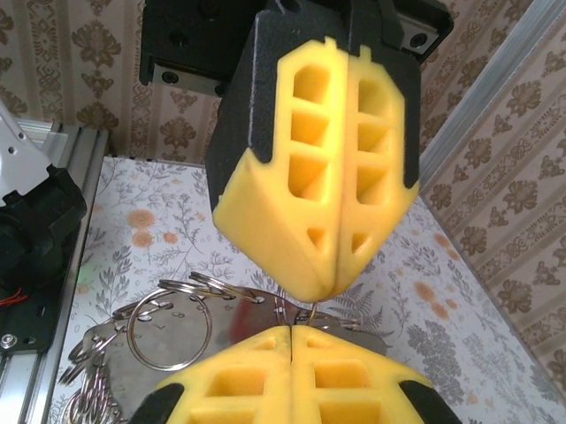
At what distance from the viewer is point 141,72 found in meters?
0.124

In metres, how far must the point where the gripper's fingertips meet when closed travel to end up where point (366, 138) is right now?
0.059

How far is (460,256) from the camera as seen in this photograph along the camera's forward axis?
736 millimetres

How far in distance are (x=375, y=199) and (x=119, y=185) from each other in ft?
1.799

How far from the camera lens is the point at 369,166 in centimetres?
9.0

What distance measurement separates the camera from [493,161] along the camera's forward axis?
28.81 inches

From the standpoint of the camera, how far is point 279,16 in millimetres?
85

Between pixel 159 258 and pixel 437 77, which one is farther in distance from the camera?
pixel 437 77

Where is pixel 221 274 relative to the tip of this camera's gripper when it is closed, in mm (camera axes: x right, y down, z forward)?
(-94, 55, 408)

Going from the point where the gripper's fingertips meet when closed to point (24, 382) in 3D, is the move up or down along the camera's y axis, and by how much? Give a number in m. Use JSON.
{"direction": "down", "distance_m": 0.132}

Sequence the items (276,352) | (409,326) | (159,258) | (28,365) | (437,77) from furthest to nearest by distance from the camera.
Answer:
(437,77) → (409,326) → (159,258) → (28,365) → (276,352)

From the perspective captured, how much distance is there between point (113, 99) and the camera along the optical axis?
1.968 ft

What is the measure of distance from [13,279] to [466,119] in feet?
2.830

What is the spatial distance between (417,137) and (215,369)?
7.9 centimetres

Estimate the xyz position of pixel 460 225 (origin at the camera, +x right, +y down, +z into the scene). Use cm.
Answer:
(40.6, 3.2, 79.7)

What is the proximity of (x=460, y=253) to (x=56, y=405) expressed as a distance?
0.753 meters

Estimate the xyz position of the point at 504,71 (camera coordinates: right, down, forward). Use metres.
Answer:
(0.451, -0.288, 0.704)

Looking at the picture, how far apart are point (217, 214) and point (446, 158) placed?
868mm

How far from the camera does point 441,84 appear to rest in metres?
0.727

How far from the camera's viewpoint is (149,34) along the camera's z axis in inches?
4.14

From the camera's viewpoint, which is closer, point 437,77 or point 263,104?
point 263,104

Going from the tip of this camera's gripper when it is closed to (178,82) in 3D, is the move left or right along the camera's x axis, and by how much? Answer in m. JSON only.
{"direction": "left", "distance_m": 0.041}

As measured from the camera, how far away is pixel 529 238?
0.653 meters

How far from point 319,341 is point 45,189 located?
1.139 feet

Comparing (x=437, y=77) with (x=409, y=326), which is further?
(x=437, y=77)

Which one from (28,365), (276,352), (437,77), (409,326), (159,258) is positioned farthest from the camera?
(437,77)

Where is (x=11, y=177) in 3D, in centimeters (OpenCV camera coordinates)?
(-23.7, -2.9, 29.5)
